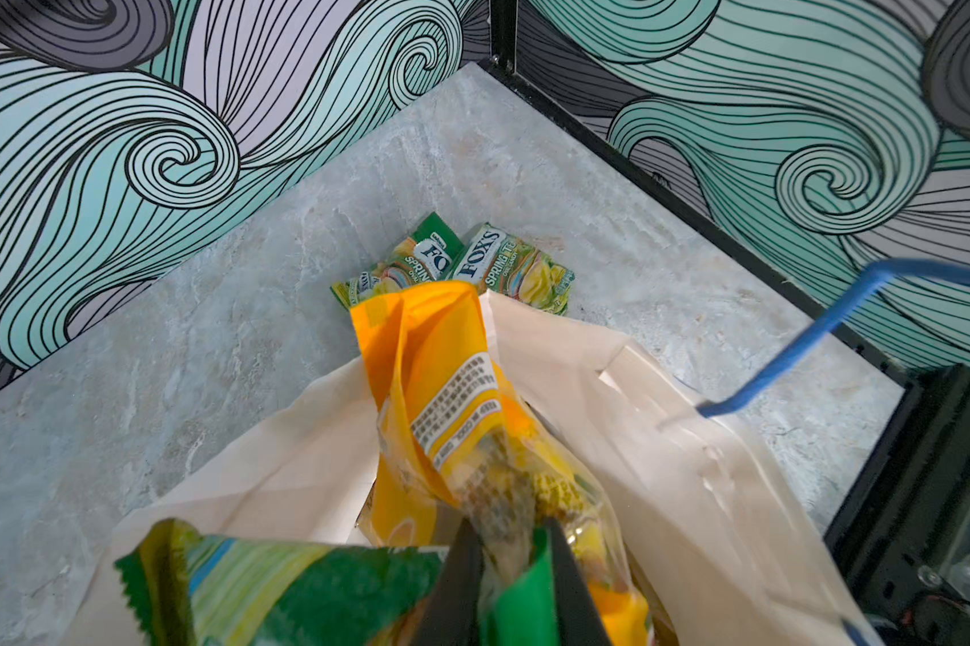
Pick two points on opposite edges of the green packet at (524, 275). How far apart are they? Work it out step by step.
Physical size ≈ 12.8 cm
Edges: (464, 249), (569, 295)
Size in pixels = √((569 − 464)² + (295 − 249)²) = 115 px
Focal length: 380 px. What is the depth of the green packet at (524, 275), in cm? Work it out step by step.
Depth = focal length × physical size / size in pixels = 380 × 12.8 / 115 = 42.3 cm
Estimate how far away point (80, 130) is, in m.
0.36
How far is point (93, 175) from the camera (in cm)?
39.1
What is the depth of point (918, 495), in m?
0.38
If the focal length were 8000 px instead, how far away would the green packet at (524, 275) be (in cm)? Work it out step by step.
Depth = focal length × physical size / size in pixels = 8000 × 12.8 / 115 = 890.4 cm
